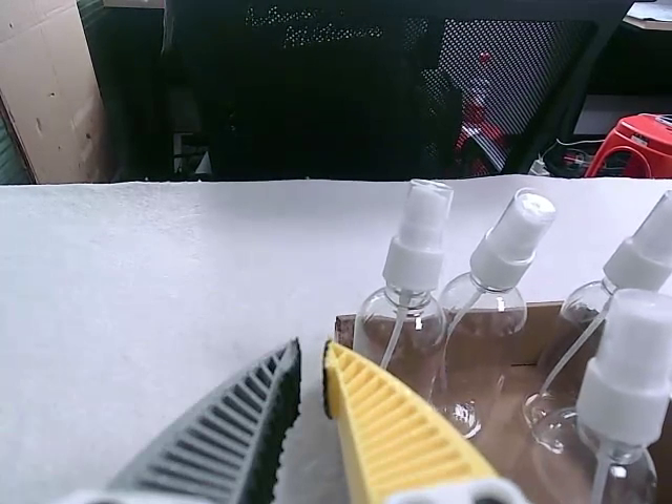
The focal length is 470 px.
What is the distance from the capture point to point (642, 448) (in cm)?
14.4

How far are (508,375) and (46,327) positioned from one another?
31.9 cm

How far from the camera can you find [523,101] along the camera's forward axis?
56.6 cm

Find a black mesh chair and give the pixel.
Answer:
(347,85)

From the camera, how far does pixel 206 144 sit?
2.108 ft

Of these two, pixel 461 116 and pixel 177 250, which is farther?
pixel 461 116

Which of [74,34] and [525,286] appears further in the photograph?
[74,34]

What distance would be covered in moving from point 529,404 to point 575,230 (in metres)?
0.232

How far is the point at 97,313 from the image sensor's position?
1.134 feet

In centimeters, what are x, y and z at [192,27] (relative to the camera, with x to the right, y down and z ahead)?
(-14.9, -23.3, 49.1)

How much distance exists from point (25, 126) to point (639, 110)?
7.555ft

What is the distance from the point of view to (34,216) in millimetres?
441

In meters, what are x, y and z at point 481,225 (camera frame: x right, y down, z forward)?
(0.140, -0.027, 0.460)

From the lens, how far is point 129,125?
1501mm

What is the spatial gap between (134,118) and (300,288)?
1.398 meters

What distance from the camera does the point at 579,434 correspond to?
155 millimetres

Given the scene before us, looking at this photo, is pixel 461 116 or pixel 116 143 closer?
pixel 461 116

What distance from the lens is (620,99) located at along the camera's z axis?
208.4 cm
